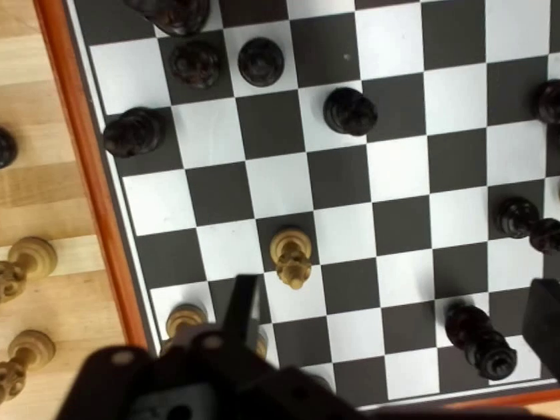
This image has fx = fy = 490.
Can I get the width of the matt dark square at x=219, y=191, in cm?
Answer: It measures about 3.8 cm.
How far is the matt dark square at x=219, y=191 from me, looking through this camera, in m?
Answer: About 0.323 m.
